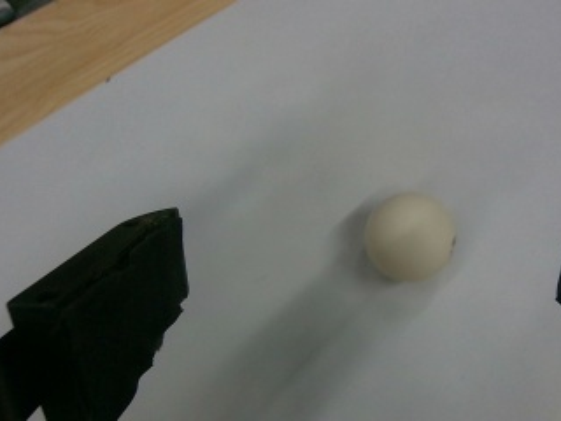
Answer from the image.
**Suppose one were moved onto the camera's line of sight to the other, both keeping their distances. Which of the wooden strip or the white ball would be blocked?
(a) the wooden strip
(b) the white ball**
(a) the wooden strip

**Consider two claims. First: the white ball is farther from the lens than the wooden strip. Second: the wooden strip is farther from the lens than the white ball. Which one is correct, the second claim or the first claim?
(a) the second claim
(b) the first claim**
(a) the second claim

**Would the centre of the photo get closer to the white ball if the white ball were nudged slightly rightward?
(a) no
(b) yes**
(a) no

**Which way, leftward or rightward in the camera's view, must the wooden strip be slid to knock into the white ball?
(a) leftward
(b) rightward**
(b) rightward

